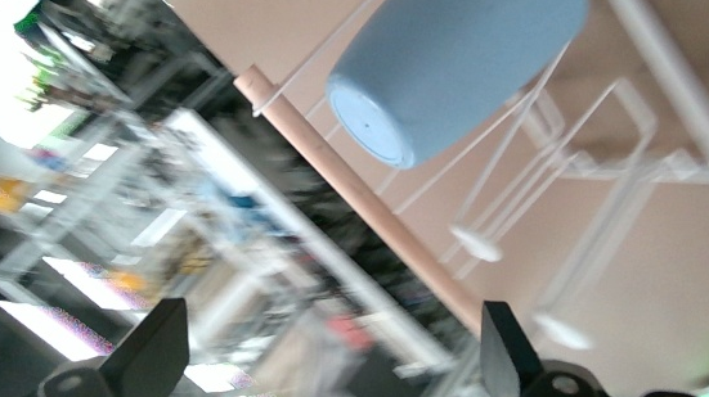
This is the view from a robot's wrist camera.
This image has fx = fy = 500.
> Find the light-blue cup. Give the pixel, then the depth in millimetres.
(463, 39), 196 millimetres
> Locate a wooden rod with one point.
(362, 201)
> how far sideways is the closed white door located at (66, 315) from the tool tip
Not in this picture
